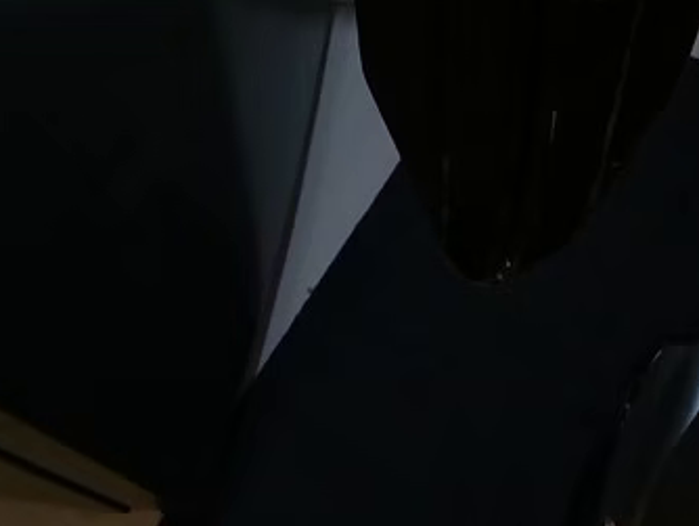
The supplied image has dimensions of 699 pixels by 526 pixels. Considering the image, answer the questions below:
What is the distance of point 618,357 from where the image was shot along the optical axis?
0.59 m

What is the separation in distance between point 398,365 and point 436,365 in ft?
0.10

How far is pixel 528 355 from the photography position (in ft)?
1.98

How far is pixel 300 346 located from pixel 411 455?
13.0 cm

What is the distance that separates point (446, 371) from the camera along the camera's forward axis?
61.0cm

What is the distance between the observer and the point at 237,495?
59.8 cm

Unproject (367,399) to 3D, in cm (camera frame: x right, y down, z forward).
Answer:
(1.3, 10.2, 61.3)

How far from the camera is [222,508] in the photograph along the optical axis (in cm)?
59.7

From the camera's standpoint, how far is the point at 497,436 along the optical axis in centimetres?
57.6

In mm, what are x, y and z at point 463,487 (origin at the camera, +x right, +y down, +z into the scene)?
(79, 157, 562)

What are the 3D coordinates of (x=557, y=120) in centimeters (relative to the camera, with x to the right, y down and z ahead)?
(2.0, -1.3, 7.9)

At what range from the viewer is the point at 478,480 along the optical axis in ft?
1.84

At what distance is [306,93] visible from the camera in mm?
817

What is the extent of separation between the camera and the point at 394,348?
631mm
